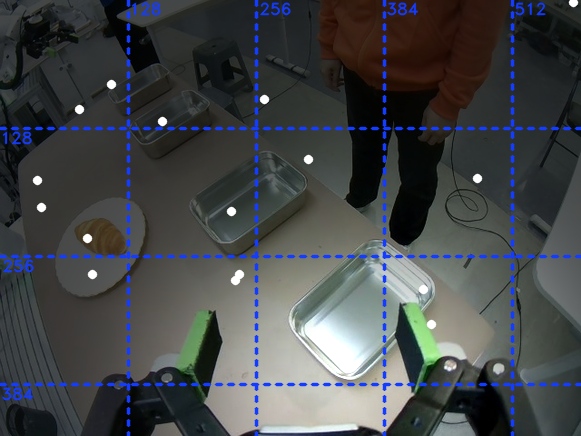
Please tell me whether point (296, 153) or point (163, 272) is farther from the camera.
Of point (296, 153) and point (163, 272), the one farther from the camera is point (296, 153).
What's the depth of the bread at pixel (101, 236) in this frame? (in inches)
From the lens, the bread at pixel (101, 236) is about 21.4 inches away.
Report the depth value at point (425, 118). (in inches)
The camera depth at point (425, 118) is 29.8 inches.
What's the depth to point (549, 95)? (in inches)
The distance from the camera to point (549, 95) is 76.9 inches.
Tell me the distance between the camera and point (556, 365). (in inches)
The camera is separated from point (556, 365) by 22.4 inches.
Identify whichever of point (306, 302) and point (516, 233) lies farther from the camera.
Between point (306, 302) and point (516, 233), the object deeper in the scene is point (516, 233).
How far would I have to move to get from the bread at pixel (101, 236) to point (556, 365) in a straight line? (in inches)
The 3D distance between the bread at pixel (101, 236) and point (556, 365) comes to 42.4 inches.
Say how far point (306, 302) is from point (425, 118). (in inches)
Taking depth into account, point (306, 302) and point (425, 118) are 23.2 inches apart.
